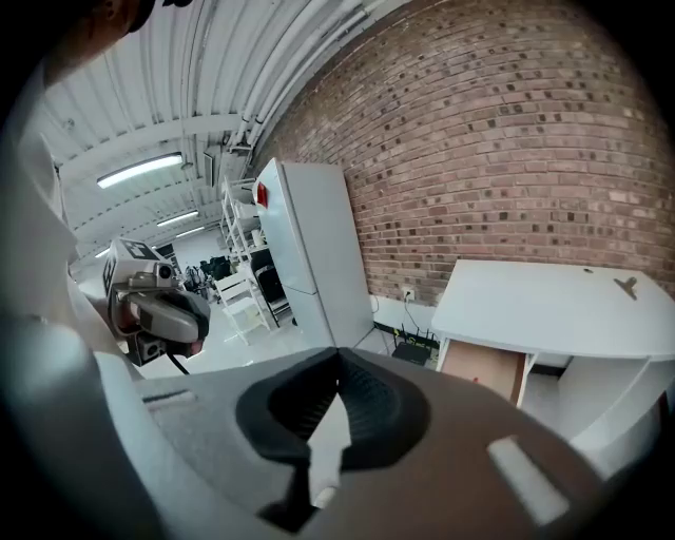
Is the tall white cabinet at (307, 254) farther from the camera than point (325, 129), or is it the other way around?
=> Point (325, 129).
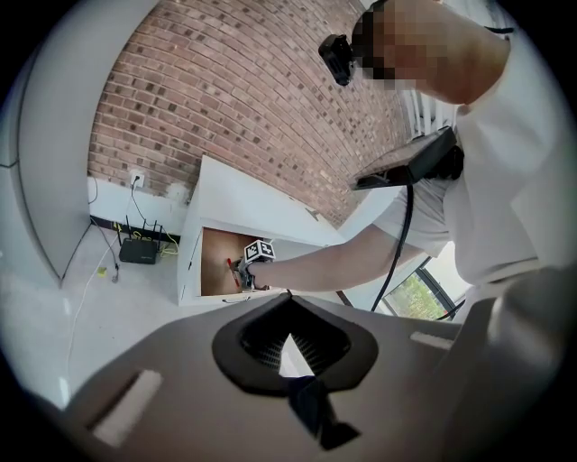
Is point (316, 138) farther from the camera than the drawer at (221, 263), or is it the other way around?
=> Point (316, 138).
